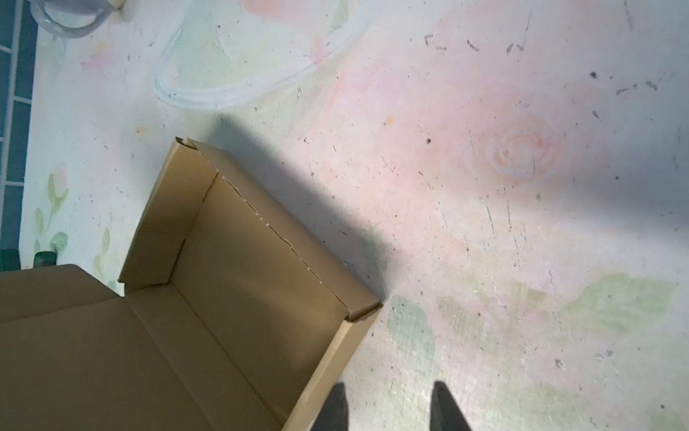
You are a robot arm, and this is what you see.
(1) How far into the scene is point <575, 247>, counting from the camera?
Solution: I'd say 159 millimetres.
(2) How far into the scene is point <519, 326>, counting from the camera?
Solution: I'd say 173 millimetres.
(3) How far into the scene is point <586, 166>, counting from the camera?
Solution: I'd say 157 millimetres.
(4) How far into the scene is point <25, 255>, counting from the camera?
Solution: I'd say 540 millimetres.
